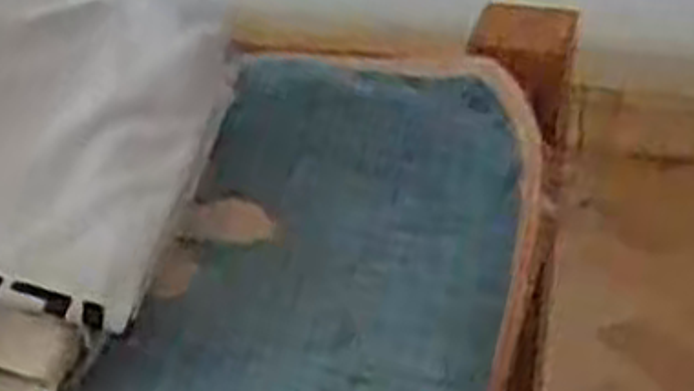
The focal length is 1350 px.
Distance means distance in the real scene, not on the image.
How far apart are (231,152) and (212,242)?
69 millimetres

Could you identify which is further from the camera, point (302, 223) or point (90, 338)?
point (302, 223)

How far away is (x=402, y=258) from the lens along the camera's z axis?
31.19 inches

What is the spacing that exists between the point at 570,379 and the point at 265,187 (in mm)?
797

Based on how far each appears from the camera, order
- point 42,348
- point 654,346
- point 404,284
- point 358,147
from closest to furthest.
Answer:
point 42,348
point 404,284
point 358,147
point 654,346

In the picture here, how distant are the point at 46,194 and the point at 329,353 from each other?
19.1 centimetres

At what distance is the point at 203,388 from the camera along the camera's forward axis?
0.677 metres

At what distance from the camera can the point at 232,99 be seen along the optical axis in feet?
2.746

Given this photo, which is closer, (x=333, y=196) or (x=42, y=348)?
(x=42, y=348)

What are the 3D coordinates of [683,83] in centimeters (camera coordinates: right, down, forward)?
(49.4, -16.4, 201.1)

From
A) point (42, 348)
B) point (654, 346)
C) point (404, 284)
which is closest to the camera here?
point (42, 348)

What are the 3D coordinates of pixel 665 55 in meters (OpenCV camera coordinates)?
(0.451, -0.197, 1.942)

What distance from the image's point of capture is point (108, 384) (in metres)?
0.665

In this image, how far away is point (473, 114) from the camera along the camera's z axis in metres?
0.892

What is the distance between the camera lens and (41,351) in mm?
660

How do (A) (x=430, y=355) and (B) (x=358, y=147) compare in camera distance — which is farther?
(B) (x=358, y=147)

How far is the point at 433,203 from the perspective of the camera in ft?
2.700

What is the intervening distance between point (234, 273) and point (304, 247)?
48 mm

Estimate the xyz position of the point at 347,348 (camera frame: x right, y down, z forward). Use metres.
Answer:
(0.000, 0.082, 0.724)

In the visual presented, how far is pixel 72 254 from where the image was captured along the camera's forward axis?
0.762m

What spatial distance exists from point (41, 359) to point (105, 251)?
0.111m

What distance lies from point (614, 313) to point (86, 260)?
0.882m

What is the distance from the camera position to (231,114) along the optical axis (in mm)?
834
